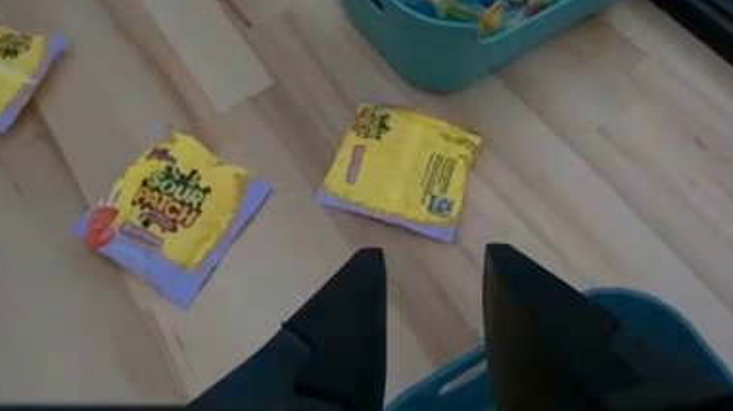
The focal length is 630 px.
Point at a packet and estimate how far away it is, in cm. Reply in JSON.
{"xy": [400, 169], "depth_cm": 35.7}
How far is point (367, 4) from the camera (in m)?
0.367
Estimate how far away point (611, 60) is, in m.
0.408
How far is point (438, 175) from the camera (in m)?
0.352
